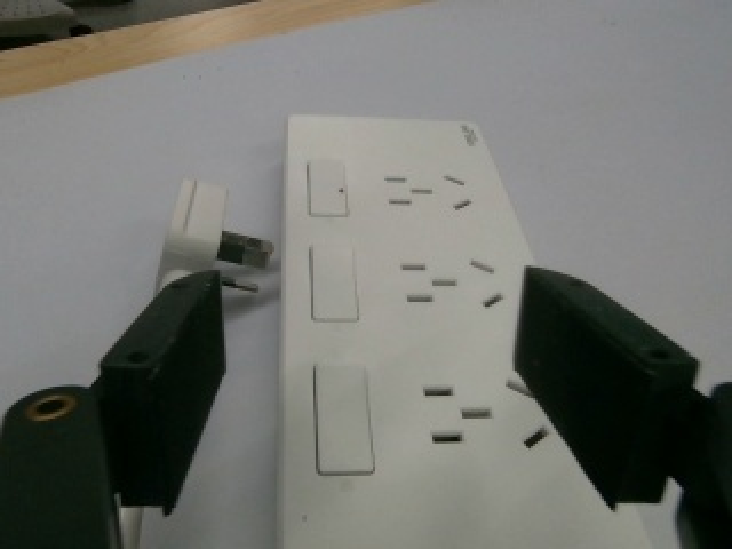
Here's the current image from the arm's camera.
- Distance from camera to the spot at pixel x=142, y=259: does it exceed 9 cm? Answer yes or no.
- yes
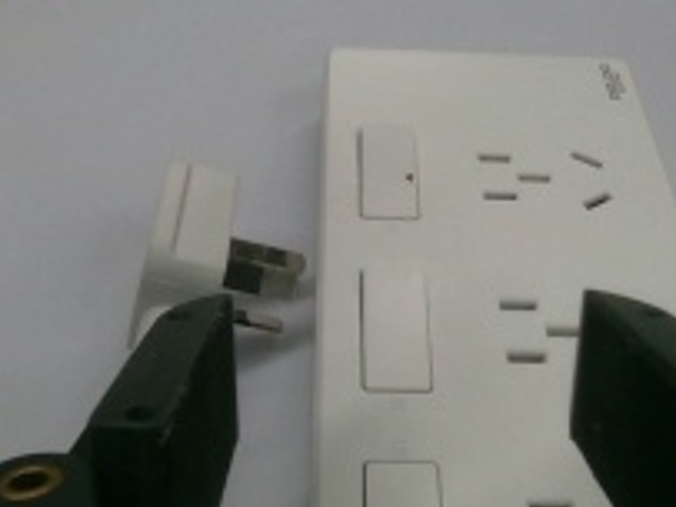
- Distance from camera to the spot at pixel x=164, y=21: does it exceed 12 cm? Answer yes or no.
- yes
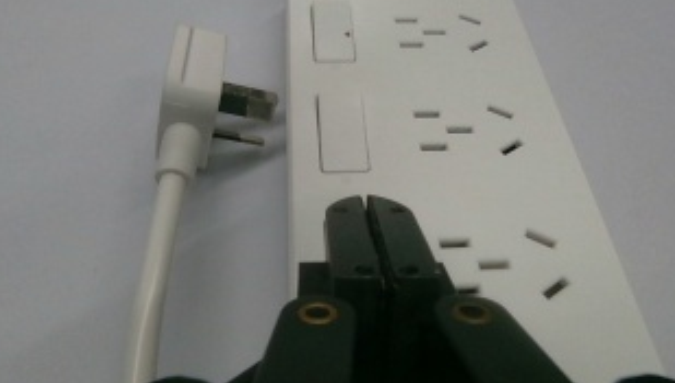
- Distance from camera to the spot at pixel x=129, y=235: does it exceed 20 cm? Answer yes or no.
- no
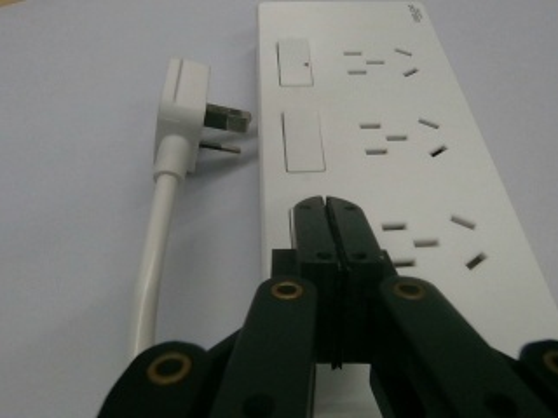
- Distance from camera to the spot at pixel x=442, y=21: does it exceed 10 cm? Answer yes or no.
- yes
